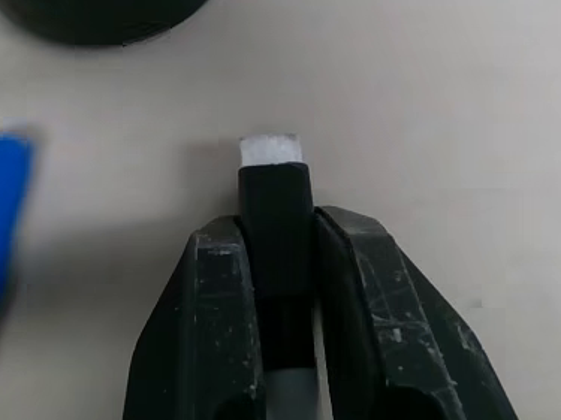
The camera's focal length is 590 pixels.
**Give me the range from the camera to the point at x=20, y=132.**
11.8cm

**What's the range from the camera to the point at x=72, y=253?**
10.9cm

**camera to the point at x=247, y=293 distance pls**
7.5cm

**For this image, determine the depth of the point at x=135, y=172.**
11.7cm

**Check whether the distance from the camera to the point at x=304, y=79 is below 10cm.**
Nope

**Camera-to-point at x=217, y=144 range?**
12.0cm

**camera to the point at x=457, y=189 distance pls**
12.0cm

